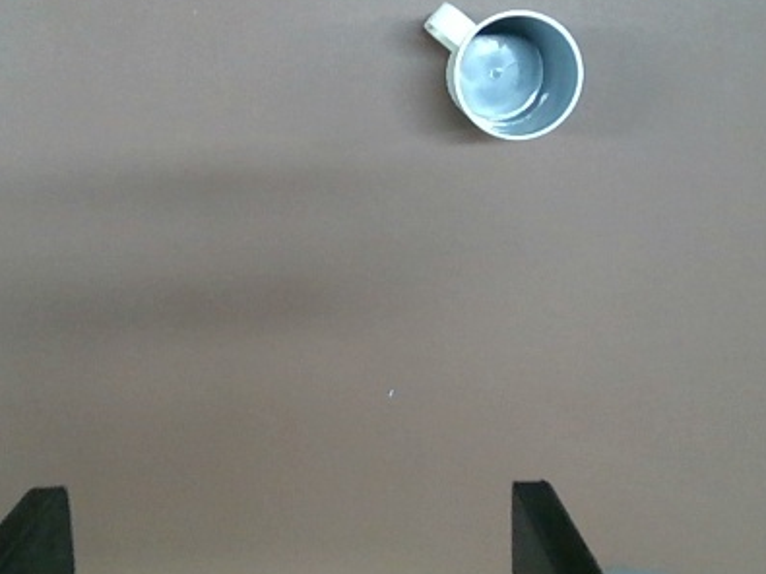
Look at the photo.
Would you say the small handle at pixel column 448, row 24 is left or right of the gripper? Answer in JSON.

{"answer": "right"}

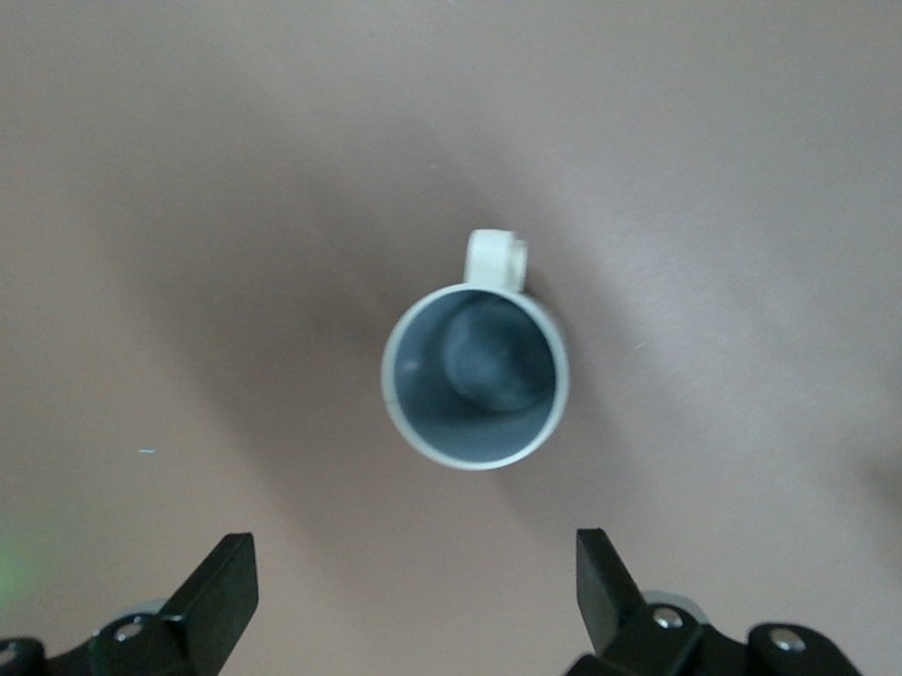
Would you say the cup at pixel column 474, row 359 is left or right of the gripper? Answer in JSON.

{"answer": "right"}

